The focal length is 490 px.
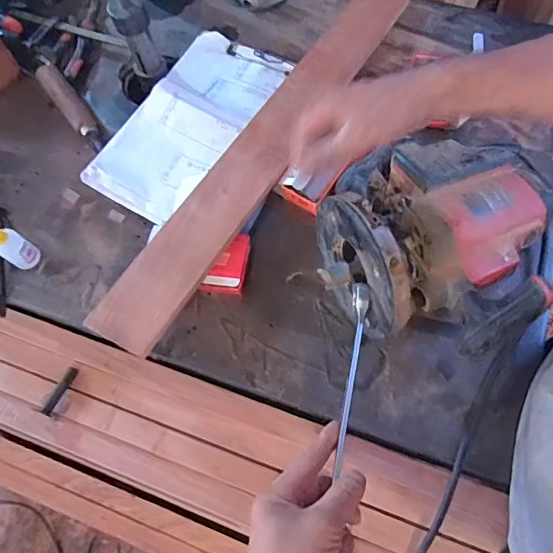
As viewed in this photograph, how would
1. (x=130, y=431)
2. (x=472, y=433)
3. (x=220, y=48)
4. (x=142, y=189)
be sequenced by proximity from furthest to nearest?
(x=220, y=48)
(x=142, y=189)
(x=130, y=431)
(x=472, y=433)

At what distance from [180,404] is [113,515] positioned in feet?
1.10

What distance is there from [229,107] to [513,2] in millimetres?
1211

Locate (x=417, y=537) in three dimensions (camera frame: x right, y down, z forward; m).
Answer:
(0.151, 0.277, 0.522)

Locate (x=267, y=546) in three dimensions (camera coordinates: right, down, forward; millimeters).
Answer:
(-6, 192, 355)

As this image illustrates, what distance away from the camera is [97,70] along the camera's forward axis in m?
0.76

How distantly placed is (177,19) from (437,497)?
2.554 feet

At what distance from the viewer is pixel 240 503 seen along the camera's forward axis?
0.55 metres

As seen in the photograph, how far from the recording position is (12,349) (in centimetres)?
63.1

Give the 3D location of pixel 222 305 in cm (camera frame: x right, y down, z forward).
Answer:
(-6.5, 3.5, 60.2)

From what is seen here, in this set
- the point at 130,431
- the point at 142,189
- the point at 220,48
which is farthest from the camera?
the point at 220,48

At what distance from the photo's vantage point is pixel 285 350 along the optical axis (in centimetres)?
57.6

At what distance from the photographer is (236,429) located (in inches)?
22.48

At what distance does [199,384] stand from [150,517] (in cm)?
33.6

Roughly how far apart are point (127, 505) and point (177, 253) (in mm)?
463

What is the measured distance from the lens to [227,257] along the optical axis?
59.4 cm

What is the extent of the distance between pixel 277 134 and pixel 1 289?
40.1 cm

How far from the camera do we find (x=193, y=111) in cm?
67.9

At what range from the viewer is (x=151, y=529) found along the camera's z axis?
30.79 inches

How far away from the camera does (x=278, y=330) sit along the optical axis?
1.925 feet

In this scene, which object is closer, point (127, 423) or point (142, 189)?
point (127, 423)

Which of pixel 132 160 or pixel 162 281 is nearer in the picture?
pixel 162 281

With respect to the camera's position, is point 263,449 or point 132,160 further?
point 132,160
